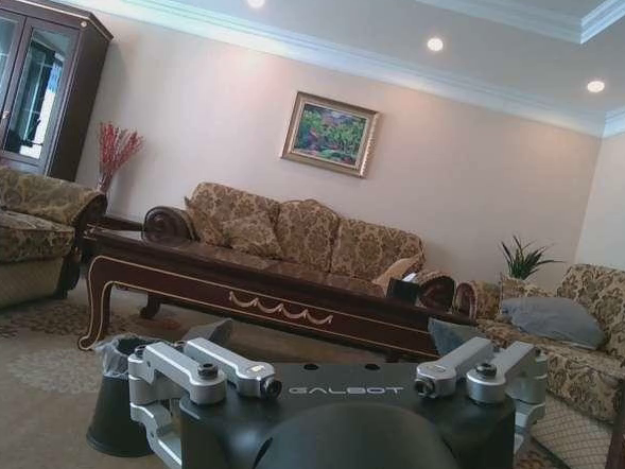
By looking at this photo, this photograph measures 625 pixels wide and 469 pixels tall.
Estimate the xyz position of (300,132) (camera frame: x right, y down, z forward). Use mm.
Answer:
(-107, -950, 3852)

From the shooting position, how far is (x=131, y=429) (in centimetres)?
108.8

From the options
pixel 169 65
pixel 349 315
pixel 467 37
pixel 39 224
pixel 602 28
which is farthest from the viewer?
pixel 169 65

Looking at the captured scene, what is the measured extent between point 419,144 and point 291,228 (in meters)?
1.472

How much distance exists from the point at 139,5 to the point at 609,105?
4420 mm

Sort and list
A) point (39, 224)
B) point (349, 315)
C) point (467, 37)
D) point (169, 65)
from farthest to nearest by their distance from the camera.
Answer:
point (169, 65), point (467, 37), point (39, 224), point (349, 315)

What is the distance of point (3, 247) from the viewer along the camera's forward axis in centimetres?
175.0

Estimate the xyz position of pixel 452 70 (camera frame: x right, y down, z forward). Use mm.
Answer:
(1296, -1519, 3824)

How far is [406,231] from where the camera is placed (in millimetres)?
3892

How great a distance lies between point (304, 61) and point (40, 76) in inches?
88.53

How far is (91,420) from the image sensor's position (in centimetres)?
123.4

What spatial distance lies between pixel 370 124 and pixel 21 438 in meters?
3.455

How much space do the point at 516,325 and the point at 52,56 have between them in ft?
13.070

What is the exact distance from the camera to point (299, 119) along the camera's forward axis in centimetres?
385.0

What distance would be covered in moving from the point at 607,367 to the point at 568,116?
125.10 inches

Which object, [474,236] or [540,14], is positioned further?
[474,236]

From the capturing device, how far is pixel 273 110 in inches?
151.41

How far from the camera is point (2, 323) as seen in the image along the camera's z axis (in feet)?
5.952

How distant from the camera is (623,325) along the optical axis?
86.45 inches

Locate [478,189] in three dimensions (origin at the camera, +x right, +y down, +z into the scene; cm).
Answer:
(156.4, -42.7, 392.4)

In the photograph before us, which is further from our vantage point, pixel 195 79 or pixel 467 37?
pixel 195 79

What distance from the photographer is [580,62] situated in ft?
10.510

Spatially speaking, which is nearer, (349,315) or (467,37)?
(349,315)
